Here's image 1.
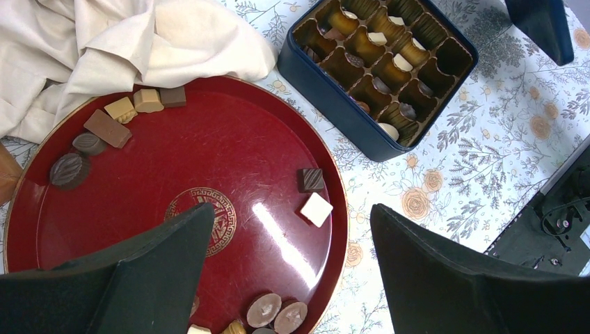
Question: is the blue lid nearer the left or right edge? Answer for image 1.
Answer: right

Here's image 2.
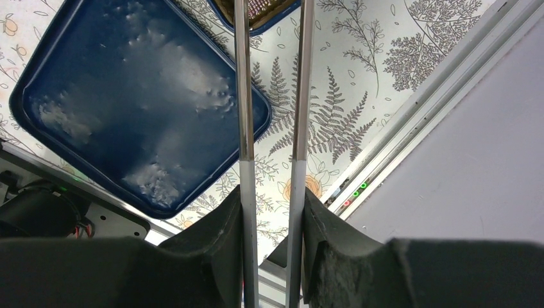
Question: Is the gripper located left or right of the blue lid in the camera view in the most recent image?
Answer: right

